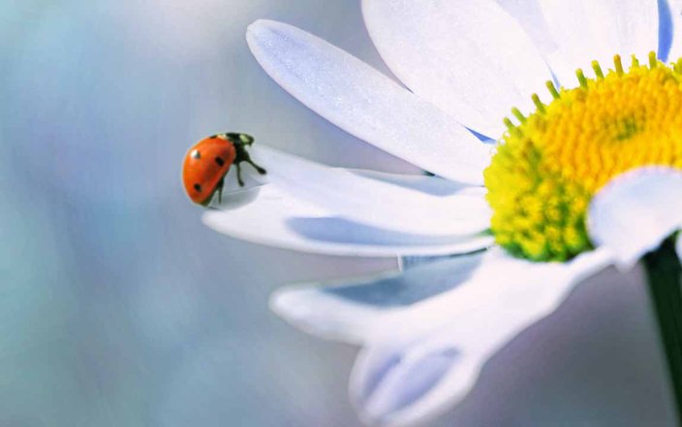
Say how far the curved white petal located at (x=322, y=227) is from the ladybug shell located at (x=206, y=167). -> 0.7 inches.
How far off is the curved white petal located at (x=322, y=227) from whoever took this picture? -> 5.1 inches.
The curved white petal located at (x=322, y=227), length end to end? -> 0.8 inches.
